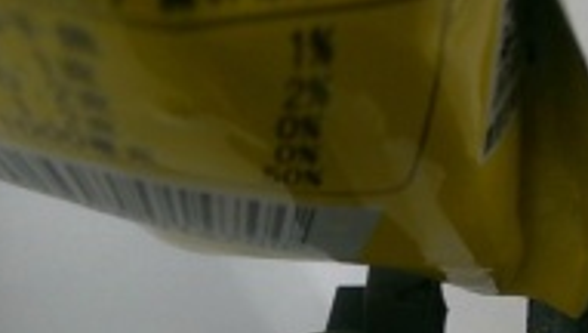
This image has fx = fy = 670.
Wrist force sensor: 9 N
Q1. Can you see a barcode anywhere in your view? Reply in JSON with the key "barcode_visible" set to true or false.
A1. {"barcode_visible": true}

Q2. Is the distance from the camera to point 56,242 smaller than the distance from the camera to the pouch at 213,47?
A2. no

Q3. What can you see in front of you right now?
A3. I see a close-up, blurry view of a yellow plastic packet with printed text, percentages and a barcode, against a pale background with dark parts at the bottom edge.

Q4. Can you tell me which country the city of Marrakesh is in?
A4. Morocco

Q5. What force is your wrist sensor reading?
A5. My wrist force sensor reads 9 N.

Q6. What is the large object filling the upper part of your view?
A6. It is a yellow plastic packet with printing on it.

